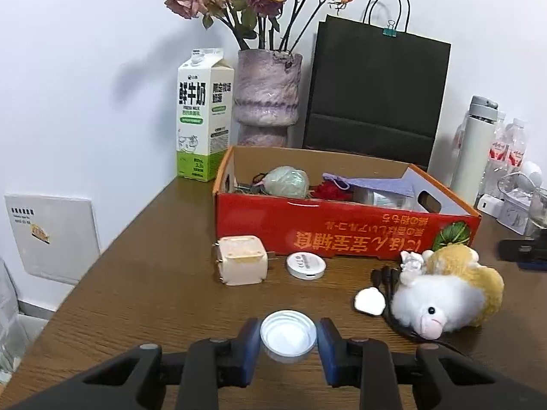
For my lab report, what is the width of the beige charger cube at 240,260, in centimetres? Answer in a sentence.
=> A grasp on the beige charger cube at 240,260 requires a jaw opening of about 4.7 cm.
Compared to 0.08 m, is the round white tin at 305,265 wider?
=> no
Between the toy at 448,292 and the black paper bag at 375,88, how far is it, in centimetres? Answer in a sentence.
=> The toy at 448,292 lies at a distance from the black paper bag at 375,88 of about 42.7 cm.
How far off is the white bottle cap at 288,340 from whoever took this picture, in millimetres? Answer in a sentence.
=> The z-distance from the camera to the white bottle cap at 288,340 is 134 mm.
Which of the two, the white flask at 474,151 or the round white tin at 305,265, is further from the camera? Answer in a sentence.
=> Comparing how far the white flask at 474,151 and the round white tin at 305,265 are from the camera, the farther is the white flask.
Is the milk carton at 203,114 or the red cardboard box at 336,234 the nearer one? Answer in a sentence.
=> Between the red cardboard box at 336,234 and the milk carton at 203,114, the nearer to the camera turns out to be the red cardboard box.
